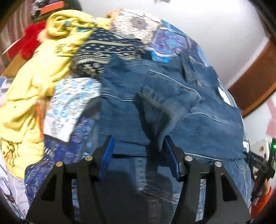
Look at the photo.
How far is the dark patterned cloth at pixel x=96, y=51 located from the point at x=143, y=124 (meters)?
0.212
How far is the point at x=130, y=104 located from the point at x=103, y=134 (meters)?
0.069
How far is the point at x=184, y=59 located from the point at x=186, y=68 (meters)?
0.031
